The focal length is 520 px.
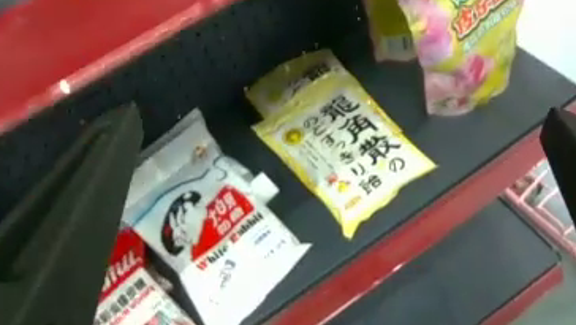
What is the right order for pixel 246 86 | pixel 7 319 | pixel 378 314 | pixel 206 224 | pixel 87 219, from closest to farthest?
pixel 7 319, pixel 87 219, pixel 206 224, pixel 246 86, pixel 378 314

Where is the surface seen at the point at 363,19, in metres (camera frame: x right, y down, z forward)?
(0.109, -0.203, 0.731)

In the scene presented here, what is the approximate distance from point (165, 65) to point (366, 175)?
0.271m

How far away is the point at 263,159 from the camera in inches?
25.16

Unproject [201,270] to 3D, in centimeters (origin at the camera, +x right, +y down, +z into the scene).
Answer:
(-8.9, 11.2, 54.5)

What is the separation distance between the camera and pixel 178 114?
679mm

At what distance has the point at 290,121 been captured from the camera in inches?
25.05

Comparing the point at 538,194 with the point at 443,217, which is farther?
the point at 538,194

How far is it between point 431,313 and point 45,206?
0.872 meters

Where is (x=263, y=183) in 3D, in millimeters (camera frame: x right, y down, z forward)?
(-27, 24, 593)

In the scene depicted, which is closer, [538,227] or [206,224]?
[206,224]

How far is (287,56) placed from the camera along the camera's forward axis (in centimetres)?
71.1

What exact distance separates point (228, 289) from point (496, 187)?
1.067 feet

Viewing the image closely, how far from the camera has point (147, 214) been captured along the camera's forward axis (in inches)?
22.85

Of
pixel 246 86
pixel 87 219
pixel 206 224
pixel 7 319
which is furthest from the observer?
pixel 246 86

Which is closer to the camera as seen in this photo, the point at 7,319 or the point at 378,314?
the point at 7,319

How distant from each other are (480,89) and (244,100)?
12.01 inches

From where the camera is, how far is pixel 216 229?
56.3 centimetres

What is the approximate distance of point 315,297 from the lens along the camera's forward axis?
0.548 m

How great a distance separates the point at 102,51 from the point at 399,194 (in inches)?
16.38

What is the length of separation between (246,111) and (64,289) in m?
0.613

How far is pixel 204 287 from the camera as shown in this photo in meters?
0.542

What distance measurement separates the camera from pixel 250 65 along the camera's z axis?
2.259 ft
